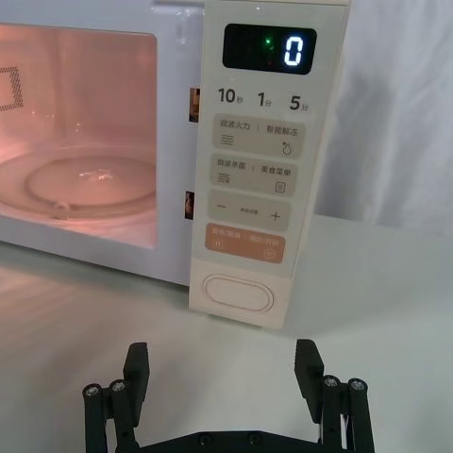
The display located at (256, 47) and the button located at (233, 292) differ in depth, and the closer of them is the display.
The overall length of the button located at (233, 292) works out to 0.058 m.
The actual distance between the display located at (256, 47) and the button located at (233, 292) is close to 0.177 m.
